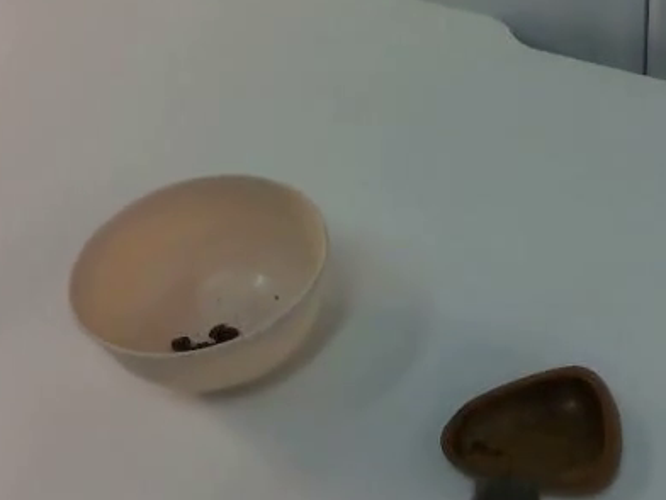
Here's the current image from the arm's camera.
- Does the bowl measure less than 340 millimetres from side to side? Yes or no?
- yes
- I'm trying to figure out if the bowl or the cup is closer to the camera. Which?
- the cup
